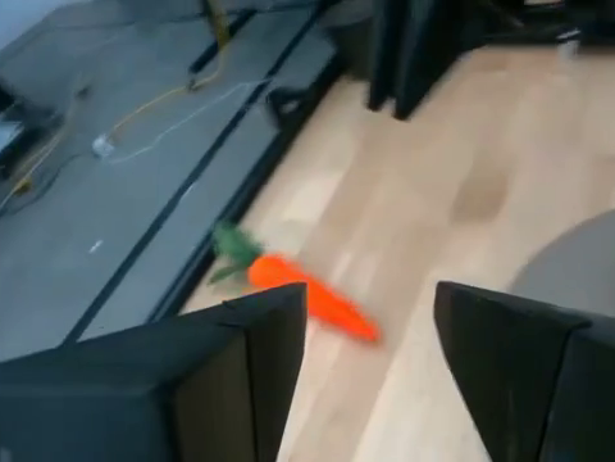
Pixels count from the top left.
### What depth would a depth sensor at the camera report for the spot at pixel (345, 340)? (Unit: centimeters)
39.0

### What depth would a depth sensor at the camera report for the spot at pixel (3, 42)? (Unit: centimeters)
301.5

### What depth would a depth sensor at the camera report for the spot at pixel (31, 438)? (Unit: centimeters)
4.0

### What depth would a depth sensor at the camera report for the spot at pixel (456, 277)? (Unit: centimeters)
38.6

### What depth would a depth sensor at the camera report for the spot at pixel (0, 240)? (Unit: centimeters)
199.7

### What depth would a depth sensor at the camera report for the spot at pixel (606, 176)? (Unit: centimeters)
39.0

